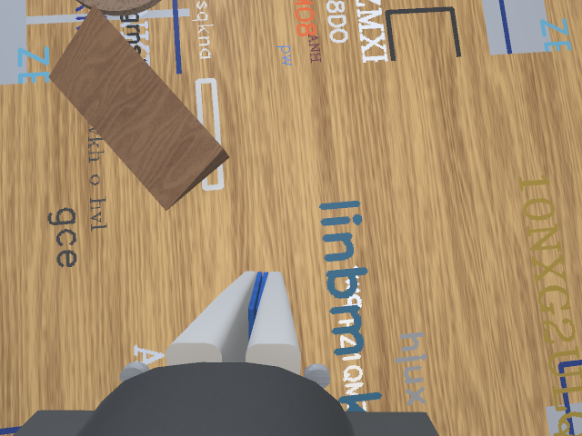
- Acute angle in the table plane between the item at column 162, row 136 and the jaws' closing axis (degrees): 47
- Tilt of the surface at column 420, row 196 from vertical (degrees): 90
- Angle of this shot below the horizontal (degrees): 85
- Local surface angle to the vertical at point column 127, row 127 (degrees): 73
